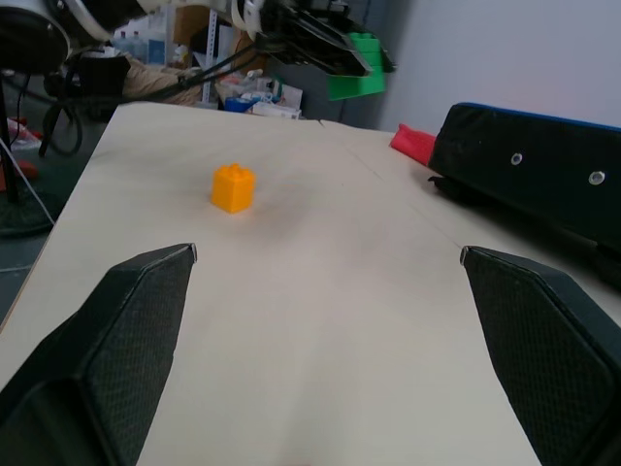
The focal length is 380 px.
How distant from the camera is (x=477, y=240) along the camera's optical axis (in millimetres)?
439

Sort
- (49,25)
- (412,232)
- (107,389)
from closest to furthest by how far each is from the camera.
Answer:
(107,389), (49,25), (412,232)

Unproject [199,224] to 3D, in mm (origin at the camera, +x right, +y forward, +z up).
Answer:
(-96, 347, 6)

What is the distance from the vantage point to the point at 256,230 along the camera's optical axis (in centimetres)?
35.8

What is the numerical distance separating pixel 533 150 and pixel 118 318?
0.49m

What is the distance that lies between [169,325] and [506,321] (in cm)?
7.1

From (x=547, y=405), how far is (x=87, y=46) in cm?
40.2

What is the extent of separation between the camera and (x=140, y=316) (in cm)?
6.8

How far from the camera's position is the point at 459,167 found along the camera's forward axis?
0.51 meters

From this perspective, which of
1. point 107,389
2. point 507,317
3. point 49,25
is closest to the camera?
point 107,389

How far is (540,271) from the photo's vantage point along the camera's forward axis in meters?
0.07

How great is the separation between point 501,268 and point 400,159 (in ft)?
2.05

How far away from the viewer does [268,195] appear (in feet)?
1.40

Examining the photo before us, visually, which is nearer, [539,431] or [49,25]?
[539,431]

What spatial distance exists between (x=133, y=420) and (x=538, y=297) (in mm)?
75

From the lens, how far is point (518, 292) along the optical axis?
0.250 feet

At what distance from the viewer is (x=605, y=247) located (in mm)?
401

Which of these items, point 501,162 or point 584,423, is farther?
point 501,162

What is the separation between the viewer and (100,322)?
0.06 meters

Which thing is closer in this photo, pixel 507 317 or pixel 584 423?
pixel 584 423

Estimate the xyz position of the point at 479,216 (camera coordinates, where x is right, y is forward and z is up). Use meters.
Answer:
(0.229, 0.503, 0.019)

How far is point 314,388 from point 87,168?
33.2 cm

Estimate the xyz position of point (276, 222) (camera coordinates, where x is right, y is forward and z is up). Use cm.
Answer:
(-2.9, 37.7, 0.9)
